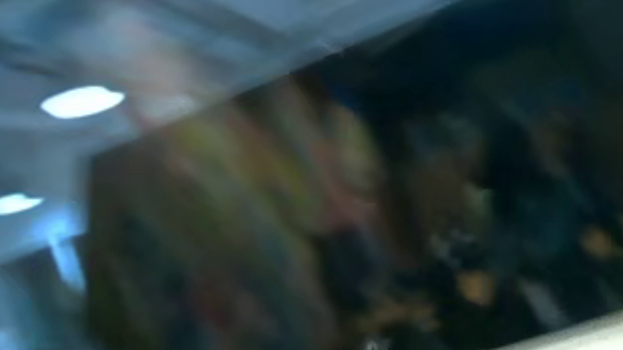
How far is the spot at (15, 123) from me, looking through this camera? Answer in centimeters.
About 113.7cm.
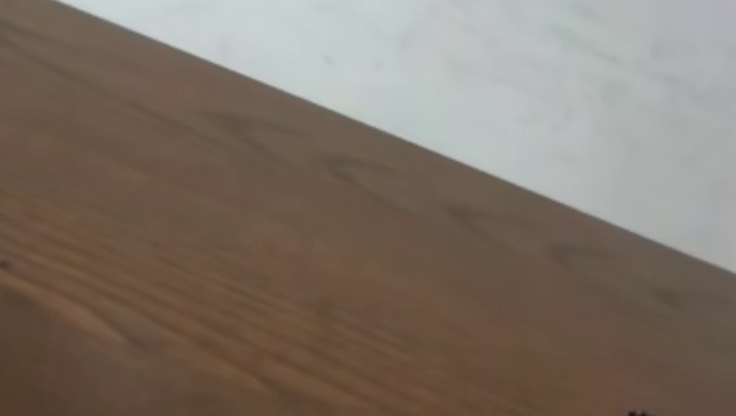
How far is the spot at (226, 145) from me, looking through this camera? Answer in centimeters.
About 48.2cm.
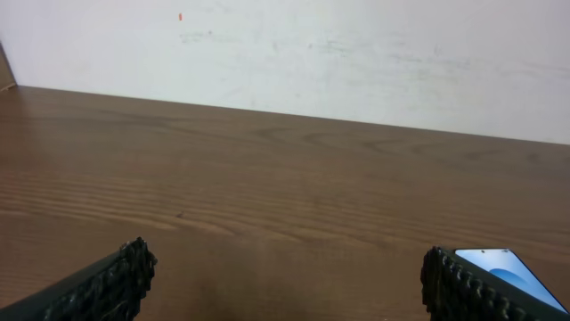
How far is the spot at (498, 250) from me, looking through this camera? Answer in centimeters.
About 33.2cm.
